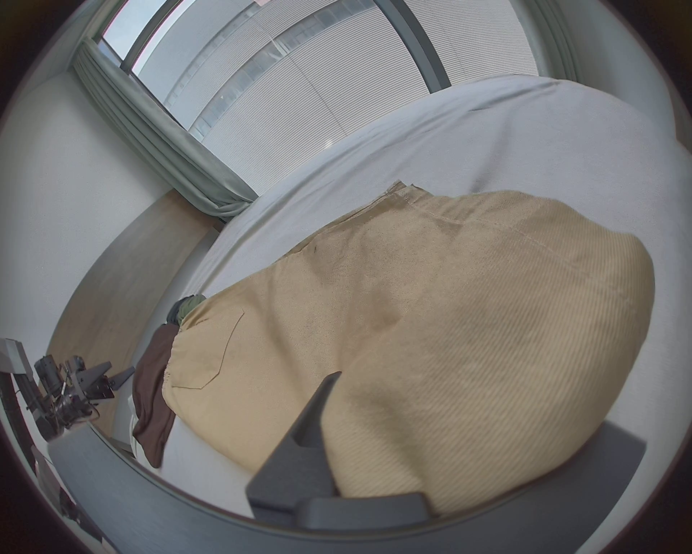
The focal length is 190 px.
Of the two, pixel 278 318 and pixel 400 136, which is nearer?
pixel 278 318

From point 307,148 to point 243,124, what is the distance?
0.42 meters

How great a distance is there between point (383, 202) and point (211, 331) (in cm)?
34.4

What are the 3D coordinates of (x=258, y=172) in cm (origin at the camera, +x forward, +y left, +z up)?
(105.0, 55.9, 67.6)

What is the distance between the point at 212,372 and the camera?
218mm

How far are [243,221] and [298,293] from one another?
2.502 feet

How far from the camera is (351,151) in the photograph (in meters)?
0.49

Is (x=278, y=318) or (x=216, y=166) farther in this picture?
(x=216, y=166)

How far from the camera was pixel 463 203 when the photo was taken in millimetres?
172

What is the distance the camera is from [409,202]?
0.706ft

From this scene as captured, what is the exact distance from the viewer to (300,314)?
0.647ft

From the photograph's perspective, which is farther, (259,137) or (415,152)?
(259,137)

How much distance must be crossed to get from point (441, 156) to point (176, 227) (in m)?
1.33

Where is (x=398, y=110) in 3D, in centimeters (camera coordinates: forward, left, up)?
(69.4, -25.4, 80.4)

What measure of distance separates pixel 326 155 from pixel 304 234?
596 mm

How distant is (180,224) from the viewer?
89.1cm

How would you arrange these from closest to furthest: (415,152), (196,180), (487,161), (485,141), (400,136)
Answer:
(487,161)
(485,141)
(415,152)
(400,136)
(196,180)

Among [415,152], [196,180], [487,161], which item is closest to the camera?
[487,161]

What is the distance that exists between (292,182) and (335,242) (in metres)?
0.61

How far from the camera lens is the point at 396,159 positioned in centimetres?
28.1

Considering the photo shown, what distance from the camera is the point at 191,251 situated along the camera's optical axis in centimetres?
91.8

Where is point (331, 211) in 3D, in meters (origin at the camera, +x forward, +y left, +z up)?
(0.289, 0.022, 0.106)

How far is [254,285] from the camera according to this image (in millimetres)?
287
